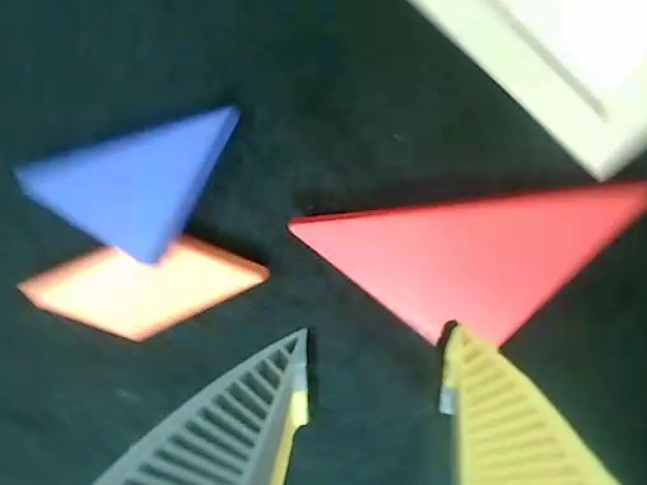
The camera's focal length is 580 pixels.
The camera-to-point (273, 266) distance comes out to 18 cm.
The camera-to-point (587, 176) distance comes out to 16 cm.
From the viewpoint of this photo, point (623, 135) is 15 cm away.
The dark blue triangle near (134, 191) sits 16 cm from the camera.
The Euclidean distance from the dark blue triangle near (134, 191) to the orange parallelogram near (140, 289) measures 3 cm.
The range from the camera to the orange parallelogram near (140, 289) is 18 cm.
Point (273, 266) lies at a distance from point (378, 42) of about 7 cm.
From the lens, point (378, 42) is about 15 cm away.
